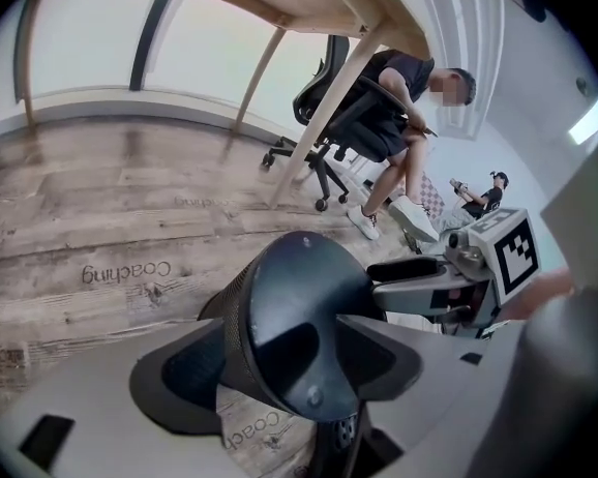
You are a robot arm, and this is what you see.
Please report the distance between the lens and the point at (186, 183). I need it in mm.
432 mm or so.

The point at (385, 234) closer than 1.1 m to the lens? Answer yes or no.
no

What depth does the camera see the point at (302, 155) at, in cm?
The depth is 47.2 cm.

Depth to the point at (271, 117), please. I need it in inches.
47.0 in from the camera.

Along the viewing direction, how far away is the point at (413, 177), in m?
Approximately 0.683 m.

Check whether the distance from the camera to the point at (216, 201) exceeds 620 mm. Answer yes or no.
no

